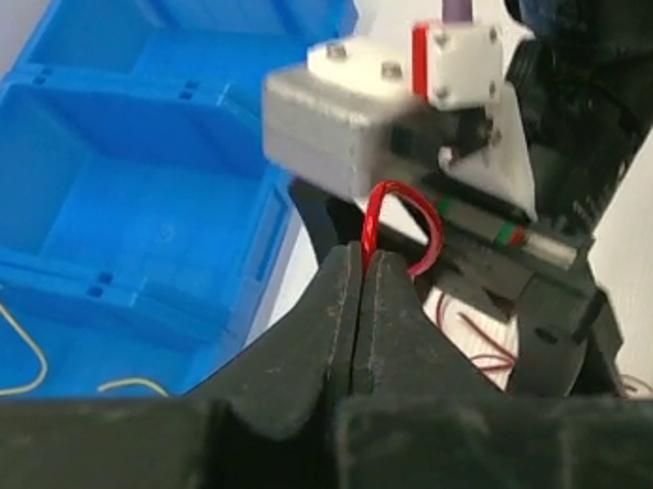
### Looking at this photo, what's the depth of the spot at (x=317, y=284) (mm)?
approx. 121 millimeters

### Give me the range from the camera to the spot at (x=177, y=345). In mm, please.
approx. 556 millimeters

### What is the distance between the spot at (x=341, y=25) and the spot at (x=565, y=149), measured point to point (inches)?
approx. 16.0 inches

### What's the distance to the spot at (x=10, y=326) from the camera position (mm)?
approx. 624 millimeters

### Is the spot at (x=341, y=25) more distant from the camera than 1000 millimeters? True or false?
false

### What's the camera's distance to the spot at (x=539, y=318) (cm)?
approx. 21.4 centimeters

